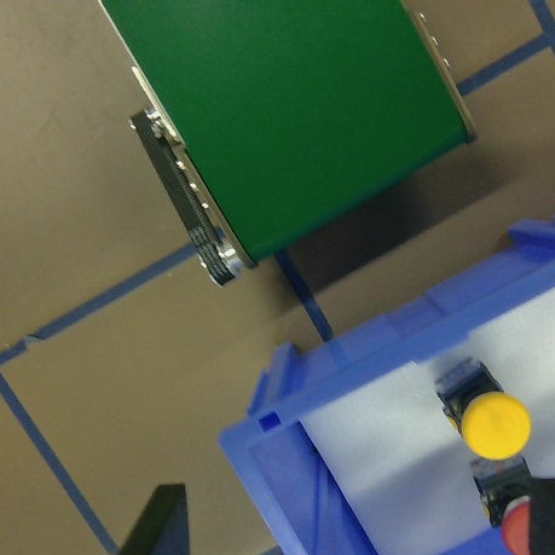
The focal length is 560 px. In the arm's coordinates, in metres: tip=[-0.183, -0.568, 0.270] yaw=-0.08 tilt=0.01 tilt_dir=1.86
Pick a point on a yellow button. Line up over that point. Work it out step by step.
Yellow button: pixel (495, 422)
Spot straight below the gripper: (338, 380)
Error right in the picture ~ 0.087 m
Error up in the picture ~ -0.032 m
Picture right, in the arm's axes = (cos(yaw), sin(yaw)) = (cos(-0.08), sin(-0.08)) = (0.997, -0.080)
Picture up, in the arm's axes = (-sin(yaw), cos(yaw)) = (0.080, 0.997)
Move = error right * picture right + error up * picture up = 0.087 * (0.997, -0.080) + (-0.032) * (0.080, 0.997) = (0.084, -0.039) m
Target = tip + move = (-0.183, -0.568) + (0.084, -0.039) = (-0.099, -0.607) m
Distance to move = sqrt(0.084**2 + (-0.039)**2) = 0.093 m
Lined up before the move (within 0.02 m)? 0.093 >= 0.02, so no
